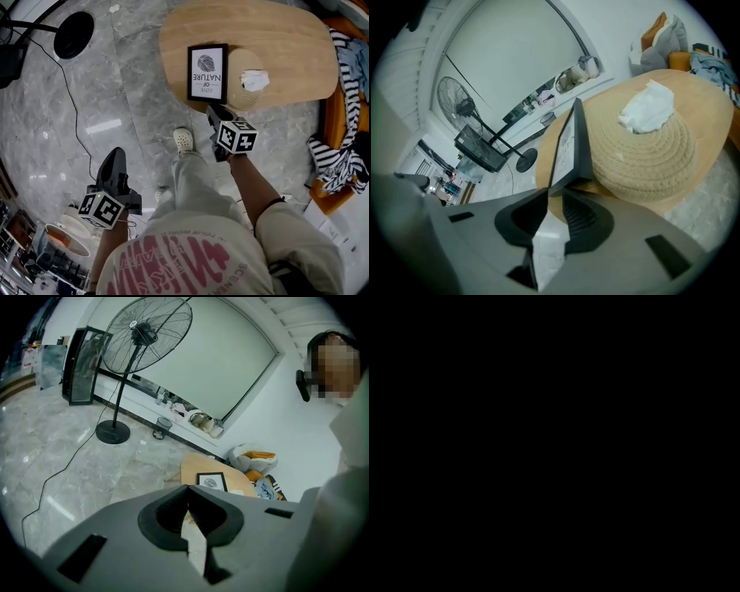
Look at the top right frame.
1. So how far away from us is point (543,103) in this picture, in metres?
1.16
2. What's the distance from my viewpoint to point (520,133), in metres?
1.45
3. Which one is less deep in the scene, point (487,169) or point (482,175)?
point (487,169)
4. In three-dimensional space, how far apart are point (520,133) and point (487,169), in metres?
1.24
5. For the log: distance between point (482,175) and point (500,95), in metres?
2.26
